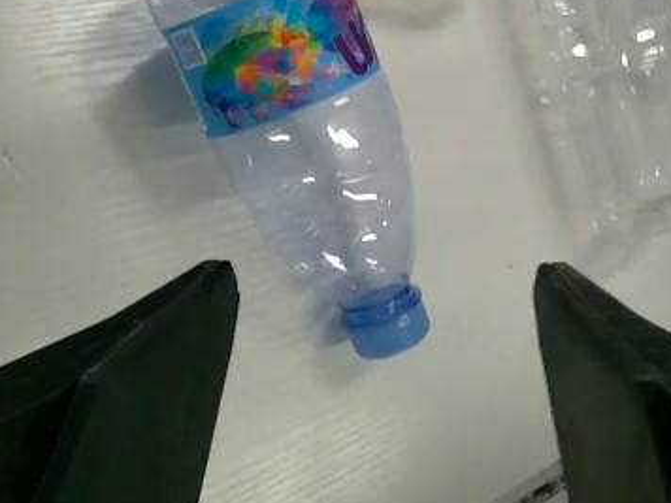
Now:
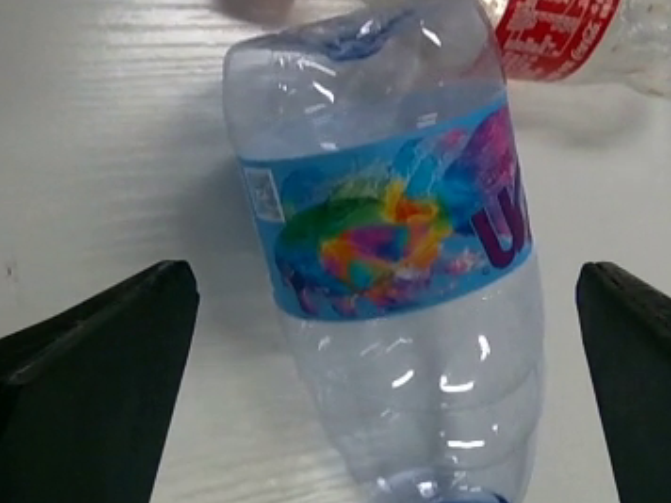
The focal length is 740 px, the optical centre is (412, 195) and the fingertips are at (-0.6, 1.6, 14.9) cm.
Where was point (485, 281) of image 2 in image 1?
[351, 83]
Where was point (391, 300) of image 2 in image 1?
[290, 102]
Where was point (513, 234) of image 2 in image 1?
[364, 53]
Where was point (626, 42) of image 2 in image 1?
out of view
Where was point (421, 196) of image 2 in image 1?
[296, 26]
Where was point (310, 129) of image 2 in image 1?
out of view
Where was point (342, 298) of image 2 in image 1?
[256, 107]
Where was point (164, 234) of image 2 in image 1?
[117, 115]
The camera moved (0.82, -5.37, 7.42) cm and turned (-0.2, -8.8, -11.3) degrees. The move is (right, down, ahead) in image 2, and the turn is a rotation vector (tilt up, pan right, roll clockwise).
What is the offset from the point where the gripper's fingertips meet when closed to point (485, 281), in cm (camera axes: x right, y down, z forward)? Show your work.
Same point in image 1: (351, 83)
Lens distortion: small
Without the rotation = (351, 83) rotated by (0.2, 8.8, 11.3) degrees = (488, 82)
Shift in y = 82 - 281 = -199 px
Pixels from centre = 82 - 195 = -113 px
Depth = (focal length · move down - pixels from centre · move ahead) / shift = (740 · (-5.37) - (-113) · 7.42) / (-199) = (-3973.8 - (-838.46)) / (-199) = -3135.34 / (-199) = 15.8 cm
Right of the camera = (x - centre x) · depth / focal length = (485 - 412) · 15.8 / 740 = 1.6 cm
Down from the camera = (y - centre y) · depth / focal length = (281 - 195) · 15.8 / 740 = 1.8 cm
From the fingertips = (right, down, depth) - fingertips = (1.6, 1.8, 15.8) - (-0.6, 1.6, 14.9) = (2.2, 0.2, 0.9) cm
Would closing now pinch that exact spot? maybe
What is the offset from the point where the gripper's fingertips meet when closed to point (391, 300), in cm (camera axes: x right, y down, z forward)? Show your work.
Same point in image 1: (290, 102)
Lens distortion: small
Without the rotation = (290, 102) rotated by (0.2, 8.8, 11.3) degrees = (425, 90)
Shift in y = 90 - 300 = -210 px
Pixels from centre = 90 - 195 = -105 px
Depth = (focal length · move down - pixels from centre · move ahead) / shift = (740 · (-5.37) - (-105) · 7.42) / (-210) = (-3973.8 - (-779.1)) / (-210) = -3194.7 / (-210) = 15.2 cm
Right of the camera = (x - centre x) · depth / focal length = (391 - 412) · 15.2 / 740 = -0.4 cm
Down from the camera = (y - centre y) · depth / focal length = (300 - 195) · 15.2 / 740 = 2.2 cm
From the fingertips = (right, down, depth) - fingertips = (-0.4, 2.2, 15.2) - (-0.6, 1.6, 14.9) = (0.2, 0.6, 0.3) cm
Would closing now pinch that exact spot? yes
